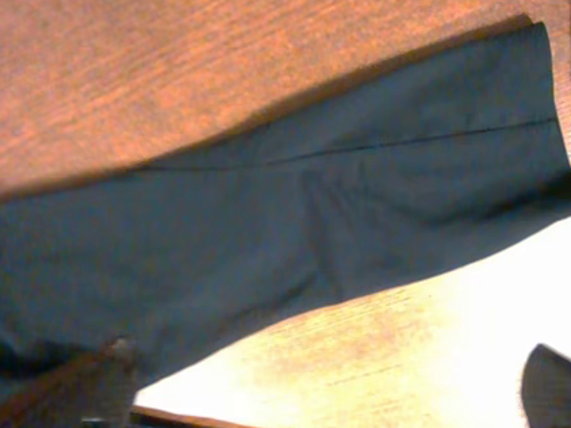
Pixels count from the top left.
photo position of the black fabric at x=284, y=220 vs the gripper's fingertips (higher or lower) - higher
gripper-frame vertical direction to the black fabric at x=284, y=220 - down
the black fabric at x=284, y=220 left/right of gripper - left
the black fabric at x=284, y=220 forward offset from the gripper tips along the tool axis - 19.9 cm
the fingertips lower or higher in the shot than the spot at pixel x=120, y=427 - higher
